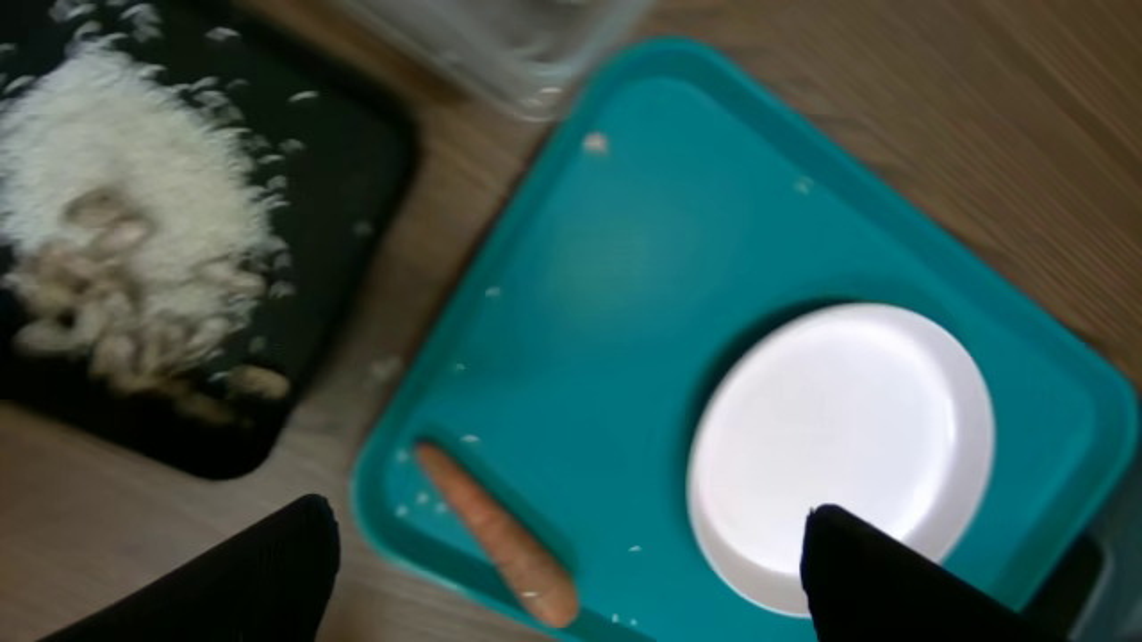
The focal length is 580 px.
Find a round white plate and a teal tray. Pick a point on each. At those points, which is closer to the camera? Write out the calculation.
Round white plate: at (846, 425), depth: about 33.6 cm
Teal tray: at (680, 238), depth: about 30.2 cm
Comparison: 30.2 < 33.6
Answer: teal tray
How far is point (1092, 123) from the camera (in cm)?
33.4
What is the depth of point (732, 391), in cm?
31.8
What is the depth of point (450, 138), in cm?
27.8
